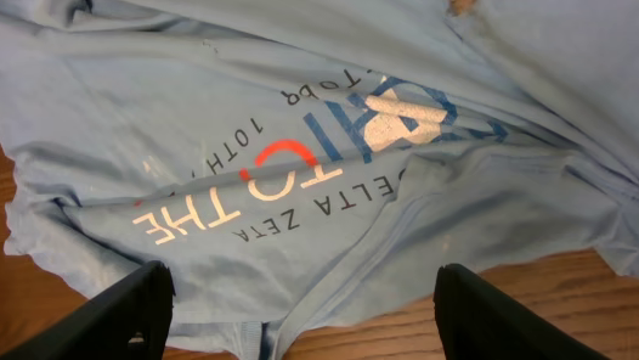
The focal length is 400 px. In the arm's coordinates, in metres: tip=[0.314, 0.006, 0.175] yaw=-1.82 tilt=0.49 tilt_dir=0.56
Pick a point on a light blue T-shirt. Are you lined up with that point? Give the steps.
Light blue T-shirt: pixel (286, 133)
Where the gripper would land: (401, 166)
Offset right in the picture ≈ -0.086 m
Offset up in the picture ≈ 0.019 m
Picture right, in the arm's axes = (cos(yaw), sin(yaw)) = (cos(-1.82), sin(-1.82)) = (-0.247, -0.969)
Picture up, in the arm's axes = (-sin(yaw), cos(yaw)) = (0.969, -0.247)
Move = offset right × picture right + offset up × picture up = -0.086 × (-0.247, -0.969) + 0.019 × (0.969, -0.247) = (0.040, 0.079) m
Goal = tip + move = (0.314, 0.006) + (0.040, 0.079) = (0.354, 0.085) m
Distance to move = √(0.040² + 0.079²) = 0.089 m
Lined up (within 0.02 m)? 0.089 ≥ 0.02, so no
